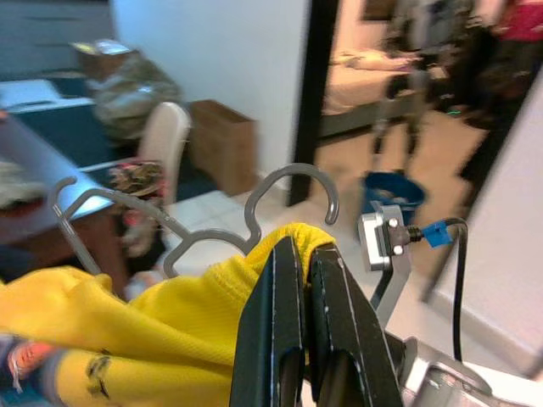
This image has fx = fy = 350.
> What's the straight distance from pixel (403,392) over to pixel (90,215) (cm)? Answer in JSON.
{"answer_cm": 48.2}
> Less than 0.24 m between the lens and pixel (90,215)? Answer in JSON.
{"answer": false}
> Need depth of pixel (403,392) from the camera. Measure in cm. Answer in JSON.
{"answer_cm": 21.0}
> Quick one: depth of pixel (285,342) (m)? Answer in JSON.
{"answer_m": 0.066}
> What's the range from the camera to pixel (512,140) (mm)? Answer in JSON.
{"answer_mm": 930}
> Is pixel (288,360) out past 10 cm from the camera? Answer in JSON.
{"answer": false}
